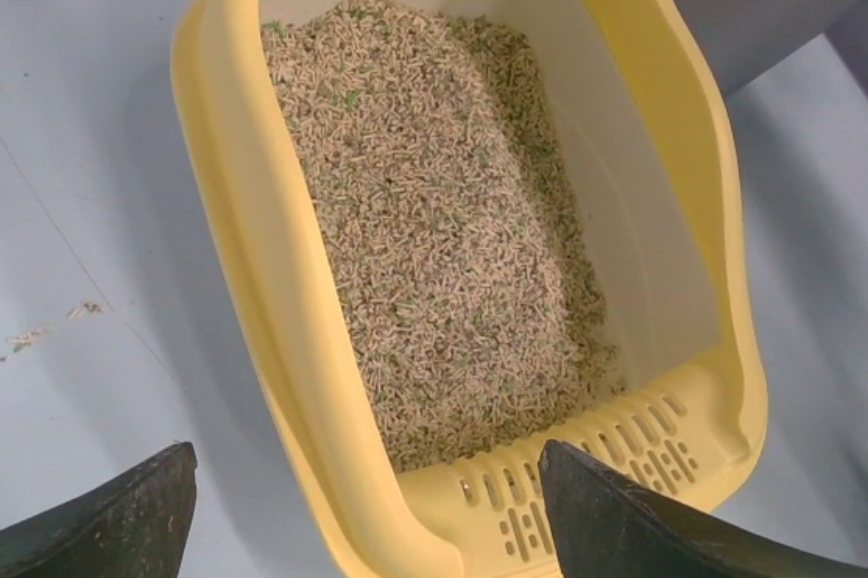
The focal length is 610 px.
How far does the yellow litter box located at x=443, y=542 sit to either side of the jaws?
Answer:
3.5 cm to the right
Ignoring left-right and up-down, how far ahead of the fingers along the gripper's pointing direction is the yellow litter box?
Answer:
3.3 cm
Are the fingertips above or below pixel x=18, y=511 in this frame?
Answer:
above
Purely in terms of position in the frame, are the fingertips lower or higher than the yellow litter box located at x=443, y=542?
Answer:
higher
